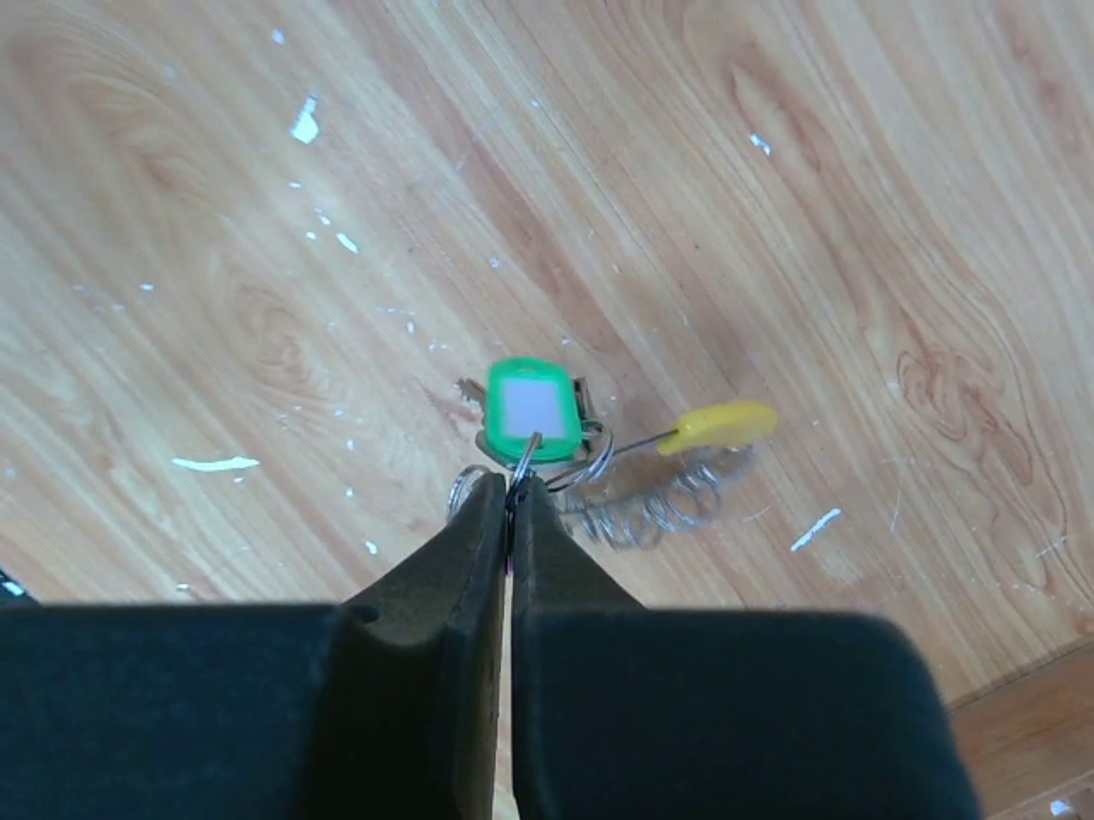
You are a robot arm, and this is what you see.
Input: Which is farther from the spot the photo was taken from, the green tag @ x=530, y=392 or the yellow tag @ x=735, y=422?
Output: the yellow tag
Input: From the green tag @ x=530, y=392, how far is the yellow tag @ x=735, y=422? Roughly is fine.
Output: ~0.12 m
